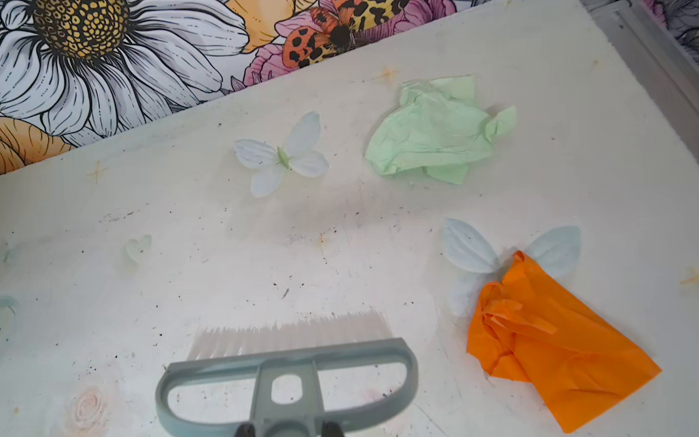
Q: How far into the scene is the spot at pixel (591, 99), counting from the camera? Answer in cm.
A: About 37 centimeters
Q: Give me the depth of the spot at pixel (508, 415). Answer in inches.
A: About 10 inches
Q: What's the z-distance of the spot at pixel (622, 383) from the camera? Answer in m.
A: About 0.26 meters
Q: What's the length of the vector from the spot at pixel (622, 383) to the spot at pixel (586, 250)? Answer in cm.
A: About 10 centimeters
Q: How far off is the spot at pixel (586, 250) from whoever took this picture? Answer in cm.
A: About 31 centimeters
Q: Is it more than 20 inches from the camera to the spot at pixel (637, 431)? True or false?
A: False
